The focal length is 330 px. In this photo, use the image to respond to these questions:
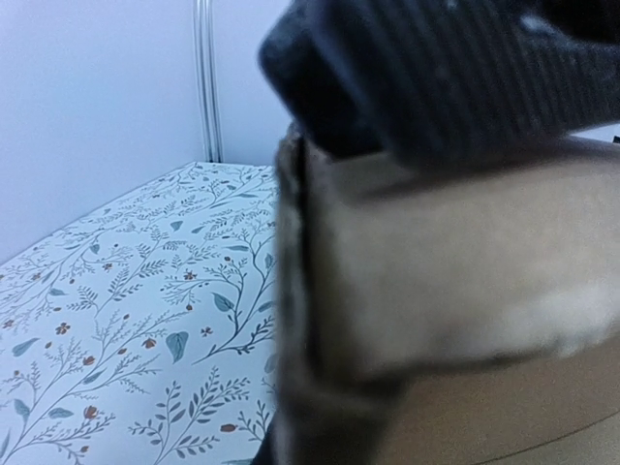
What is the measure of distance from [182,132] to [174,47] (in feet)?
0.618

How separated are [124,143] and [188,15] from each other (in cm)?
32.9

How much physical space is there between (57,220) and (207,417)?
1.425ft

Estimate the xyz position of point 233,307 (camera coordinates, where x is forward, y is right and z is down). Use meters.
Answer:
(0.282, -0.065, 0.070)

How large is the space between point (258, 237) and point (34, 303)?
0.278 m

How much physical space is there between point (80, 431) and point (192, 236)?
27.4 centimetres

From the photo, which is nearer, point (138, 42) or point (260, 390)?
point (260, 390)

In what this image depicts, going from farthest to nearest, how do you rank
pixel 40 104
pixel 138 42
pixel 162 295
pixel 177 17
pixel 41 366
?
pixel 177 17 > pixel 138 42 > pixel 40 104 > pixel 162 295 > pixel 41 366

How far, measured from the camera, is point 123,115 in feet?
1.693

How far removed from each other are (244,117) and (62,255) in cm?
48.8

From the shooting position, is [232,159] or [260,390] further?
[232,159]

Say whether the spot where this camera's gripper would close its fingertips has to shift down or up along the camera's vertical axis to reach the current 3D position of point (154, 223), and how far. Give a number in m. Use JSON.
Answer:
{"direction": "up", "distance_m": 0.059}

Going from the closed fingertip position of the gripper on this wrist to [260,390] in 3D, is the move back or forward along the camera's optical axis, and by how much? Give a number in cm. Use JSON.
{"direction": "forward", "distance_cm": 11.0}

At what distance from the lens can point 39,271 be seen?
0.323 m

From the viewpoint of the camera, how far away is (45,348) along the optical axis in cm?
21.7

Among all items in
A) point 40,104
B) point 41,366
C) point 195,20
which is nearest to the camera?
point 41,366

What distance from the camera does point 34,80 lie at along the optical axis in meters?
0.338

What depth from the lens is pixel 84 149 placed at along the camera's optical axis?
0.456 m

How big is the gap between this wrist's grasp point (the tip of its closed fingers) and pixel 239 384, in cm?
13.6

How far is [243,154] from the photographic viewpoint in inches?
29.57

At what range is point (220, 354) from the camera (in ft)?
0.763

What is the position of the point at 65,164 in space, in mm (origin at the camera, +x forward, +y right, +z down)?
(425, -385, -102)

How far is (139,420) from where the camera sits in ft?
0.569

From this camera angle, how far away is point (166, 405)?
18.7cm

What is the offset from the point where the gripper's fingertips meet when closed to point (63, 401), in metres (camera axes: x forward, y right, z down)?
(0.082, -0.180, 0.076)

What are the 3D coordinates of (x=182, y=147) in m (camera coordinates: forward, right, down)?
(0.683, -0.275, -0.177)

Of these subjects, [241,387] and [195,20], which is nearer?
[241,387]
